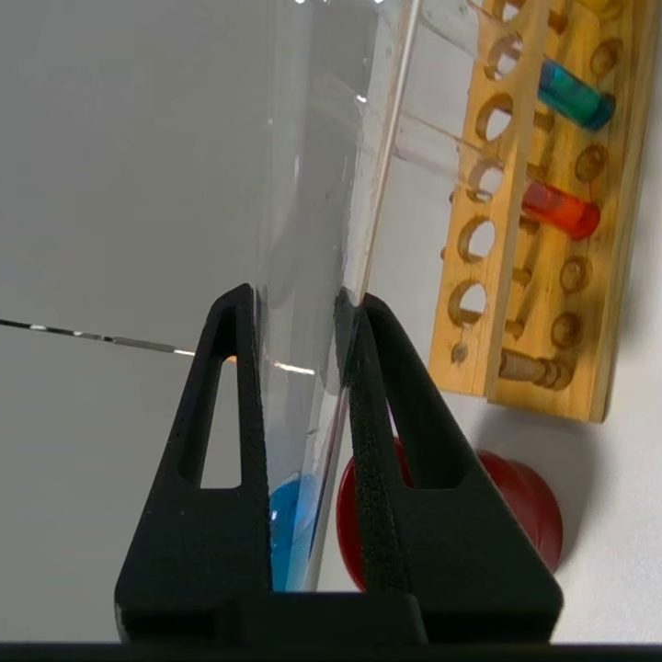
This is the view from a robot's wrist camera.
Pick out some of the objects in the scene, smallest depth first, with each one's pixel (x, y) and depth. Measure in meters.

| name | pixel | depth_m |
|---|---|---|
| red cup | [532, 503] | 0.295 |
| wooden test tube rack | [527, 316] | 0.326 |

